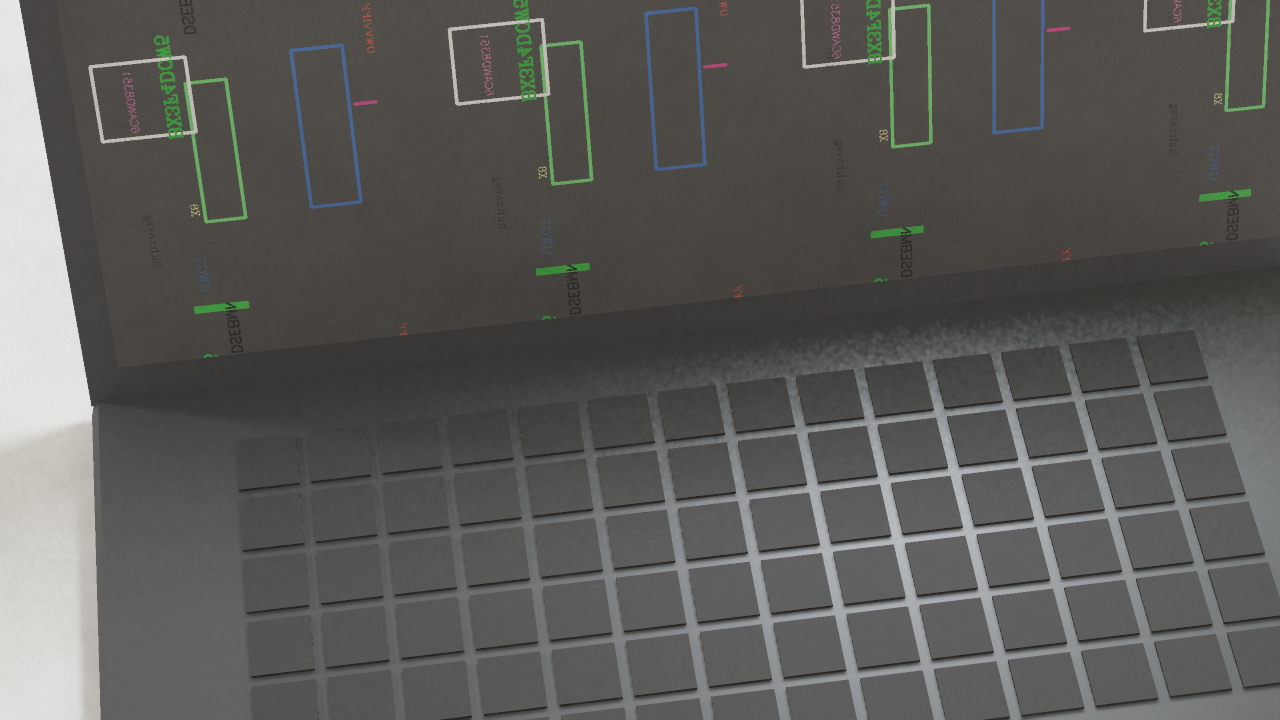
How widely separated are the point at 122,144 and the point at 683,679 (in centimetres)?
20.0

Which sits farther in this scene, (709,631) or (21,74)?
(21,74)

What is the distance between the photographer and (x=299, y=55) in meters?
0.715

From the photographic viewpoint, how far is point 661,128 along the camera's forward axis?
2.419 feet

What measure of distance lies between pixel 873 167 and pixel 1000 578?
0.117 metres

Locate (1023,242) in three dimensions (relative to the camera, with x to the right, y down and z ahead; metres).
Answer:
(0.106, -0.032, 0.767)

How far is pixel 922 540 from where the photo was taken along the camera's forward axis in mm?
727

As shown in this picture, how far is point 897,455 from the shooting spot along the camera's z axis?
74.2cm

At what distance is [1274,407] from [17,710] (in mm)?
342

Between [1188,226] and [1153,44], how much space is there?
0.185ft

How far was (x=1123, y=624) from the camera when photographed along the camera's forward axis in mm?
711

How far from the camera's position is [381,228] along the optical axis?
0.741 metres

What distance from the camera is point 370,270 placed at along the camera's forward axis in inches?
29.37

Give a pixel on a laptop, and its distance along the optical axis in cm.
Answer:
(676,355), 76.3 cm

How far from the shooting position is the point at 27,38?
0.705 m

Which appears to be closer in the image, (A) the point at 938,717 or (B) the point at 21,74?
(A) the point at 938,717

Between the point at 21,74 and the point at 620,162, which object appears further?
the point at 21,74

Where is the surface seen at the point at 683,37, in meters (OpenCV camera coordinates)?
(0.011, -0.084, 0.726)
